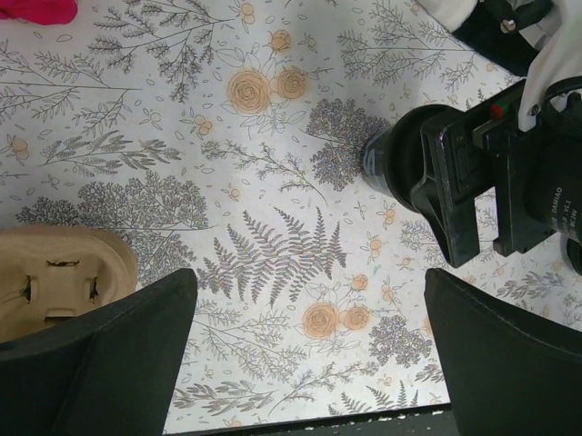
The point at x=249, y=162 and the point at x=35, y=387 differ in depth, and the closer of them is the point at x=35, y=387.
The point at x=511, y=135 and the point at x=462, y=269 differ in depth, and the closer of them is the point at x=511, y=135.
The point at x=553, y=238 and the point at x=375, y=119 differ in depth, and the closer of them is the point at x=375, y=119.
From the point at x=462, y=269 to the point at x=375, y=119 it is 203 mm.
